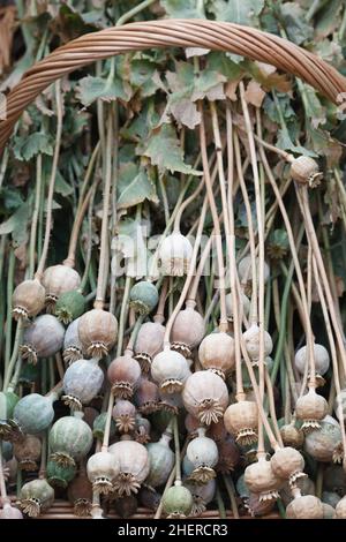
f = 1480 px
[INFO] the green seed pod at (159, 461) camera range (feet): 4.4
